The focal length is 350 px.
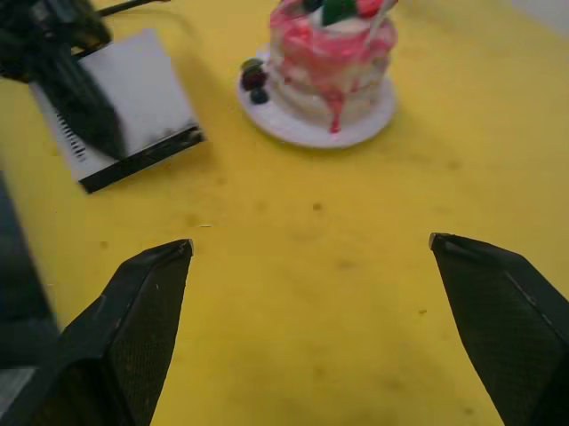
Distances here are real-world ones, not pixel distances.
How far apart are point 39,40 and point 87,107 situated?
0.143 ft

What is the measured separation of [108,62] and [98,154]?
0.179ft

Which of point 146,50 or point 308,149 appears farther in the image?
point 308,149

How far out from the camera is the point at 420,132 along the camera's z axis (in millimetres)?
265

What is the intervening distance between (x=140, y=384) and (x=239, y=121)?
0.216 m

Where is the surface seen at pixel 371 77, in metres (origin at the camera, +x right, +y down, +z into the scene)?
(0.056, -0.086, 0.220)

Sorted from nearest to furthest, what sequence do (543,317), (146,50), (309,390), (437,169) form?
(543,317) → (309,390) → (146,50) → (437,169)

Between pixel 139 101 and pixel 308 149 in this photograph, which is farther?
pixel 308 149

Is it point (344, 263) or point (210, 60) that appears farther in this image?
point (210, 60)

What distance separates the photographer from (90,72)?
0.647 feet

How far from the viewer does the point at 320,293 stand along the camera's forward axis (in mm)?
195

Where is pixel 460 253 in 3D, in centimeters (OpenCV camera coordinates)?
(4.5, 1.1, 8.7)

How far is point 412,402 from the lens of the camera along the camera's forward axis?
0.525 feet

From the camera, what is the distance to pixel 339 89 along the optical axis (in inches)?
8.64

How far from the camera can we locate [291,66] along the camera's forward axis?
0.723 ft

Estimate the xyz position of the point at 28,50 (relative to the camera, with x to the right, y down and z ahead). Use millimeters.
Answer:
(-143, -90, 190)

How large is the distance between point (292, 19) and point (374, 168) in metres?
0.111

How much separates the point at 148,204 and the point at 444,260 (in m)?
0.176

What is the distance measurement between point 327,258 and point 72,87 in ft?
0.570

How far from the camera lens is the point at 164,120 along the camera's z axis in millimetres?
207

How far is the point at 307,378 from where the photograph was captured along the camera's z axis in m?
0.171

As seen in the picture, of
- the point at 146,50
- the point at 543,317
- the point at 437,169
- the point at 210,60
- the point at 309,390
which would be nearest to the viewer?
the point at 543,317

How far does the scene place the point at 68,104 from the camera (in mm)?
194
